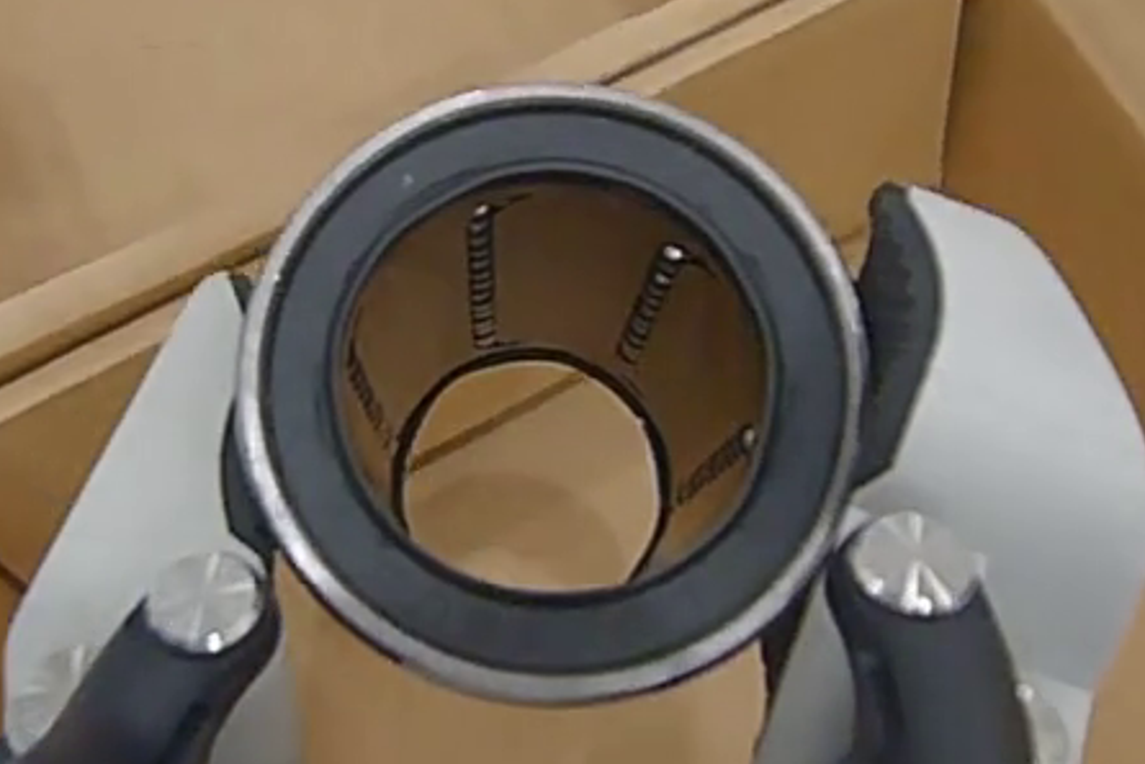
Grasp planning: width of the steel bearing seen at (605,237)? [cm] No need to be exact. Number only.
5
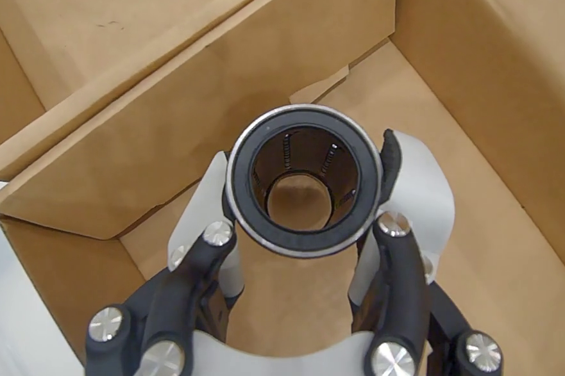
Grasp planning: width of the large black-rimmed cylindrical bearing? [cm] No need to be exact. Number only.
5
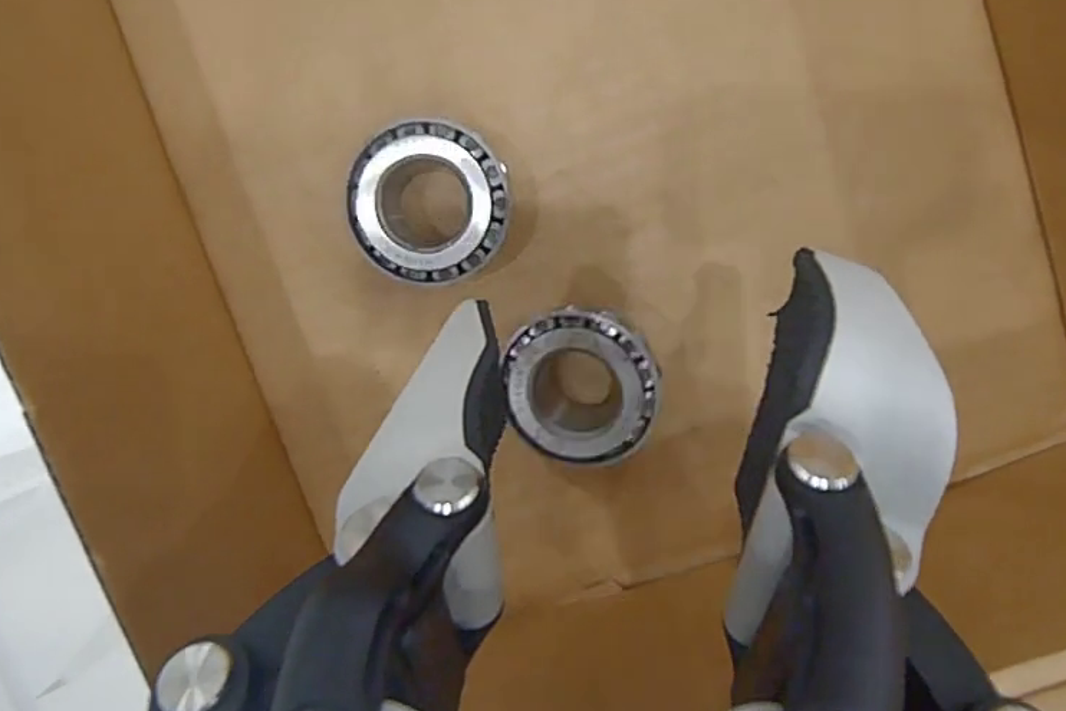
Grasp planning: width of the small bearing seen at (414,237)? [cm] No need to be exact. Number only.
4
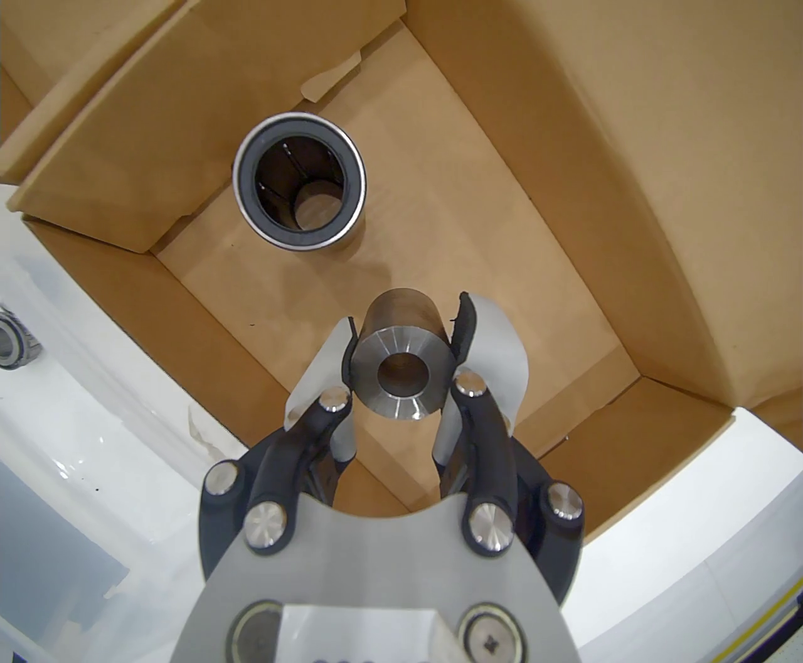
Grasp planning: width of the dark steel roller bearing seen at (299,173)? [cm] No need to be exact. Number only.
5
